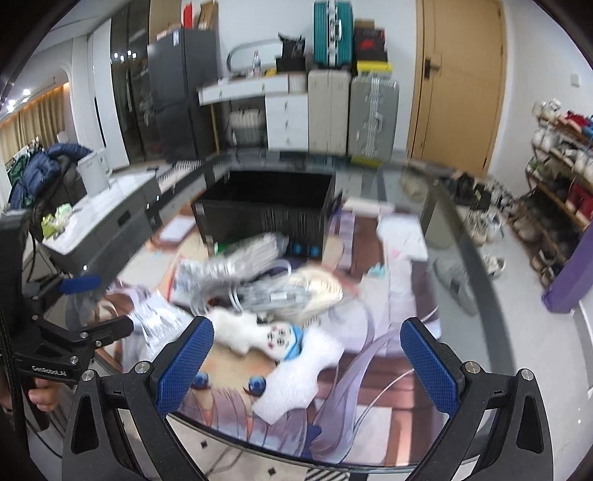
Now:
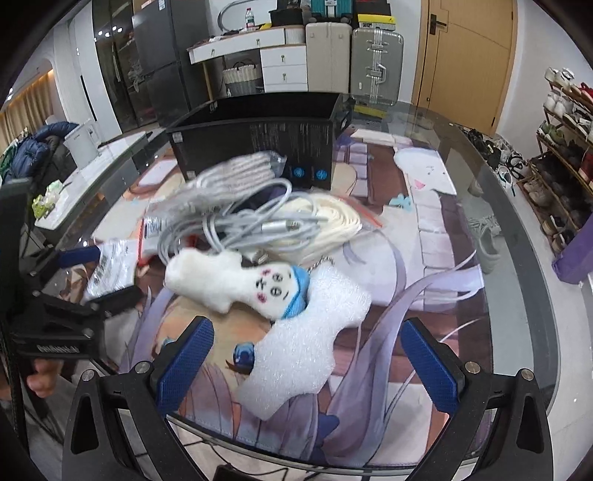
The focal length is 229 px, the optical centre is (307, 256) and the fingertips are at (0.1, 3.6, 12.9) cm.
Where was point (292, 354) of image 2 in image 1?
[290, 383]
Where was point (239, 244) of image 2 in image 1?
[255, 308]
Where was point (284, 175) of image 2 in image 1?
[287, 252]
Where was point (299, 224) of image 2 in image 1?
[296, 295]
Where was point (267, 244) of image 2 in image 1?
[273, 309]
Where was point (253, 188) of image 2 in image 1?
[264, 266]
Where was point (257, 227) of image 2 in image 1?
[267, 297]
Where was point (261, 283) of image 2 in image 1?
[271, 336]
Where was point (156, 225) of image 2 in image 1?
[187, 285]
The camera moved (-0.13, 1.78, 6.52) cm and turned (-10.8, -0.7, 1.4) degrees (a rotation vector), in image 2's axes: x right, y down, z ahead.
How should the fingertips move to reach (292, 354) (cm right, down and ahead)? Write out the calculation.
In image 1: (290, 383)
Lens distortion: too large to triangulate
Estimated depth ≈ 10.3 cm
Right of the camera ≈ -0.7 cm
Down from the camera ≈ 4.7 cm
From the fingertips = (right, down, depth) − fingertips = (-0.7, 4.7, 10.3) − (0.1, 3.6, 12.9) = (-0.8, 1.1, -2.6) cm
Between the fingers? maybe
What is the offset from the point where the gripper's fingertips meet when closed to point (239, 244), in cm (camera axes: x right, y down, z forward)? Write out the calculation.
In image 1: (255, 308)
Lens distortion: too large to triangulate
Estimated depth ≈ 13.6 cm
Right of the camera ≈ -4.2 cm
Down from the camera ≈ -0.7 cm
From the fingertips = (right, down, depth) − fingertips = (-4.2, -0.7, 13.6) − (0.1, 3.6, 12.9) = (-4.3, -4.3, 0.7) cm
Between the fingers? no
